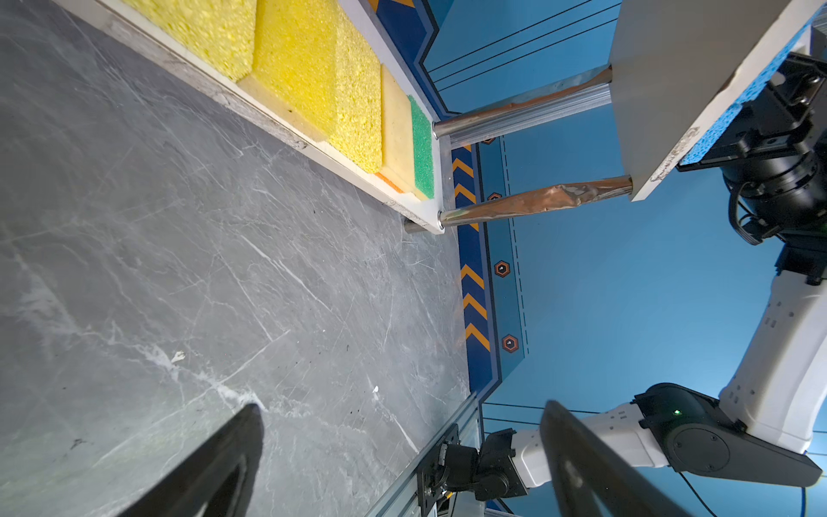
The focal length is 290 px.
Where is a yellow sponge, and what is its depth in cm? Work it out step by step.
Location: (357, 133)
Endpoints: (354, 26), (355, 163)
Size in pixels = sqrt((355 - 354)^2 + (163 - 26)^2) = 137 px
True size: about 12.4 cm
Depth = focal length * true size / size in pixels = 290 * 12.4 / 137 = 26.2 cm
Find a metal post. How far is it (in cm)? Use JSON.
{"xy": [564, 196], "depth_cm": 41.3}
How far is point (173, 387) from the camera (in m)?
0.184
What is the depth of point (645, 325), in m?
0.690
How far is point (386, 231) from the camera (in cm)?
45.3
